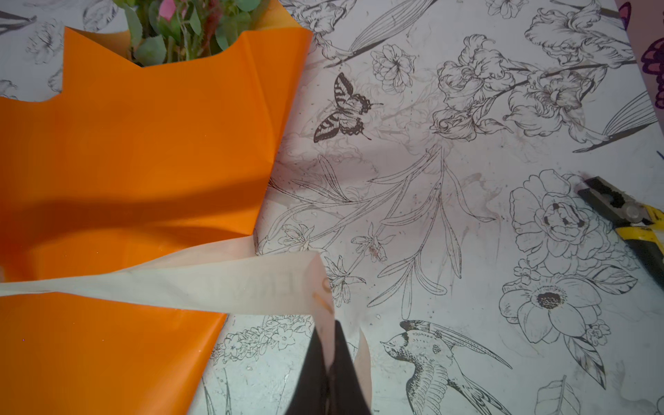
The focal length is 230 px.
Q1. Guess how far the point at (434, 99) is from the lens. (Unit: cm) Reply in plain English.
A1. It's about 28.1cm away.

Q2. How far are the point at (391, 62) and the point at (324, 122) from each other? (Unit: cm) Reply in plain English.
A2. They're about 11.2cm apart.

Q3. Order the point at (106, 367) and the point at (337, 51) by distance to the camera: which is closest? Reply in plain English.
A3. The point at (106, 367), I think.

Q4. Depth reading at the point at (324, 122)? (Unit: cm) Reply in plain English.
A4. It's 27.8cm away.

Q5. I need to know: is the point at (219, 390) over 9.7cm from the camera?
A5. yes

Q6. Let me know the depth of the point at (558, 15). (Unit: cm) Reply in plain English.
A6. Maybe 29.9cm.

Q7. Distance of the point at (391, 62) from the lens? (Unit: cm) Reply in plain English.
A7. Close to 29.2cm.

